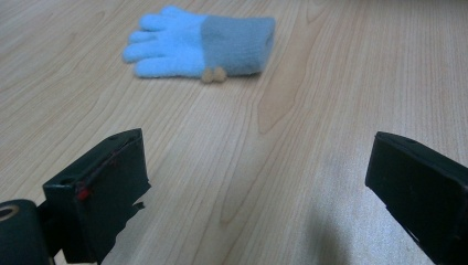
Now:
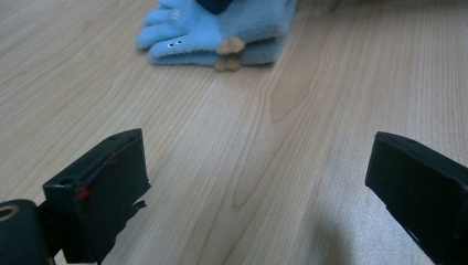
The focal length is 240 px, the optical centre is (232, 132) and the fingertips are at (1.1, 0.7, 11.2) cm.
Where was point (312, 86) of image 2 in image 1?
[299, 96]
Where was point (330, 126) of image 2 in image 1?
[317, 136]
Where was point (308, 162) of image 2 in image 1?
[295, 175]
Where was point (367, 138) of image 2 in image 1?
[353, 148]
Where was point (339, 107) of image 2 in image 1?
[325, 117]
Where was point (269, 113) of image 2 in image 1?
[256, 125]
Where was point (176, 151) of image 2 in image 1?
[165, 164]
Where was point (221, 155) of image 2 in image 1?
[208, 169]
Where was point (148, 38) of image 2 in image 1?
[133, 55]
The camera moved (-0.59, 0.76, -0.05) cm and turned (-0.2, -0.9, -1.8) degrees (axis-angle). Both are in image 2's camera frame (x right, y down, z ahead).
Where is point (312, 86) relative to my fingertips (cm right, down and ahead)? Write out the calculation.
In image 1: (299, 96)
Lens distortion: small
Corrected for the turn = (299, 96) rotated by (0.2, 0.9, 1.8) degrees = (304, 97)
Parallax in y = 97 − 86 = 11 px
Pixels from centre = 97 − 132 = -35 px
Depth = (focal length × move down − pixels from centre × move ahead) ÷ parallax = (240 × 0.76 − (-35) × (-0.05)) ÷ 11 = (182.4 − 1.75) ÷ 11 = 180.65 ÷ 11 = 16.4 cm
Right of the camera = (x − centre x) × depth ÷ focal length = (312 − 232) × 16.4 ÷ 240 = 5.5 cm
Down from the camera = (y − centre y) × depth ÷ focal length = (86 − 132) × 16.4 ÷ 240 = -3.1 cm
From the fingertips = (right, down, depth) − fingertips = (5.5, -3.1, 16.4) − (1.1, 0.7, 11.2) = (4.4, -3.8, 5.2) cm
Between the fingers? no
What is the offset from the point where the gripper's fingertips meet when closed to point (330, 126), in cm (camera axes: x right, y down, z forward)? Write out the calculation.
In image 1: (317, 136)
Lens distortion: small
Corrected for the turn = (317, 136) rotated by (0.2, 0.9, 1.8) degrees = (321, 138)
Parallax in y = 138 − 126 = 12 px
Pixels from centre = 138 − 132 = 6 px
Depth = (focal length × move down − pixels from centre × move ahead) ÷ parallax = (240 × 0.76 − 6 × (-0.05)) ÷ 12 = (182.4 − (-0.3)) ÷ 12 = 182.7 ÷ 12 = 15.2 cm
Right of the camera = (x − centre x) × depth ÷ focal length = (330 − 232) × 15.2 ÷ 240 = 6.2 cm
Down from the camera = (y − centre y) × depth ÷ focal length = (126 − 132) × 15.2 ÷ 240 = -0.4 cm
From the fingertips = (right, down, depth) − fingertips = (6.2, -0.4, 15.2) − (1.1, 0.7, 11.2) = (5.1, -1.1, 4.0) cm
Between the fingers? no
